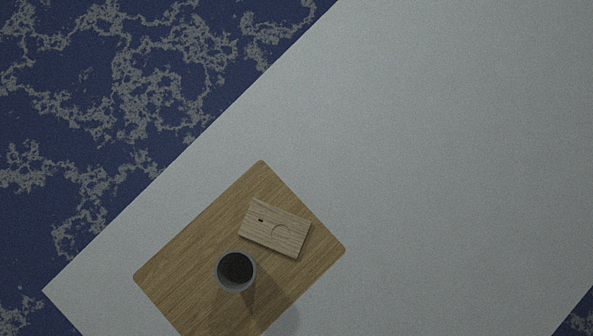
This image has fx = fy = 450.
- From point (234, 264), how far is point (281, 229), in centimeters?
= 11
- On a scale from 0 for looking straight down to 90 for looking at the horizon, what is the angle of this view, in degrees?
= 9
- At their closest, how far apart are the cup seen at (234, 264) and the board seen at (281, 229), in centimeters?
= 3
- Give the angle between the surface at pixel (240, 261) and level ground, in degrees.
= 0
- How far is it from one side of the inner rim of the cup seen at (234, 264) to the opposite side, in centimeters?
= 6
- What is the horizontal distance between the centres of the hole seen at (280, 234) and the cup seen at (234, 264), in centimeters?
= 10
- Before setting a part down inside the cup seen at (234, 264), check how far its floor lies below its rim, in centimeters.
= 11
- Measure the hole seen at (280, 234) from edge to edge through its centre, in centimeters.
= 4
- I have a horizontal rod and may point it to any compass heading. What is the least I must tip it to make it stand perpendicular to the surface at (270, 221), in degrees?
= 90
